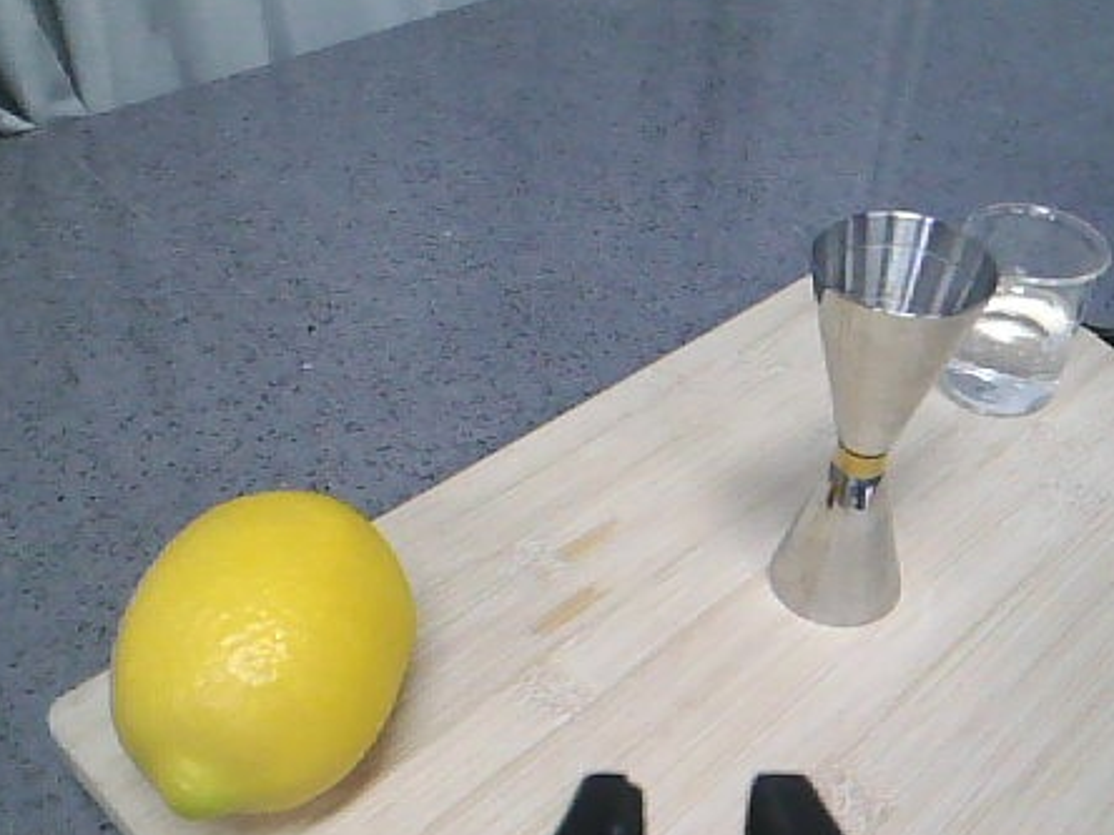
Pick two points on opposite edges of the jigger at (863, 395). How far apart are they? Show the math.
Physical span ≈ 12.3 cm
Edge pixels: (797, 613), (919, 215)
Span in the image = sqrt((919 - 797)^2 + (613 - 215)^2) = 416 px
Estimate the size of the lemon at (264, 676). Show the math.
Physical span ≈ 7.6 cm
Edge pixels: (264, 492), (264, 811)
Span in the image = 811 - 492 = 319 px
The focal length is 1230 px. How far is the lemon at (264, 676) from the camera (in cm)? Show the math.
Depth = focal length * physical span / span in the image = 1230 * 7.6 / 319 = 29.3 cm
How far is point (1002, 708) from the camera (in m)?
0.353
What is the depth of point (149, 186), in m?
0.556
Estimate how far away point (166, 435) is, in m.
0.439
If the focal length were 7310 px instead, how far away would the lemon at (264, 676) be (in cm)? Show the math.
Depth = focal length * physical span / span in the image = 7310 * 7.6 / 319 = 174.2 cm
